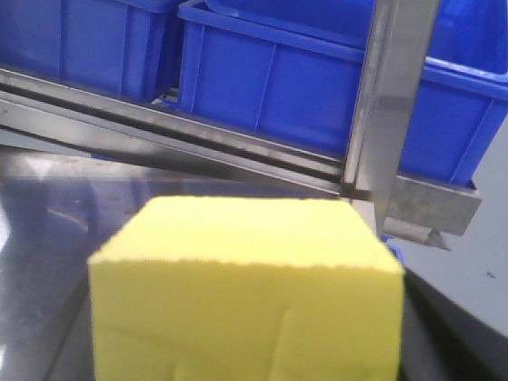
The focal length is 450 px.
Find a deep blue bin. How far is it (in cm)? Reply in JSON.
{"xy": [281, 85], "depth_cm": 62.5}
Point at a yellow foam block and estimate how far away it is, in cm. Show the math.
Location: (234, 303)
Edges: (93, 303), (402, 303)
Apparent span = 402 - 93 = 309 px
Physical span ≈ 5.2 cm
Depth = focal length · physical span / apparent span = 450 · 5.2 / 309 = 7.6 cm
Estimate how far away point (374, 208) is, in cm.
59.5
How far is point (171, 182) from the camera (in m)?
0.589
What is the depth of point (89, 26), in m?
0.640
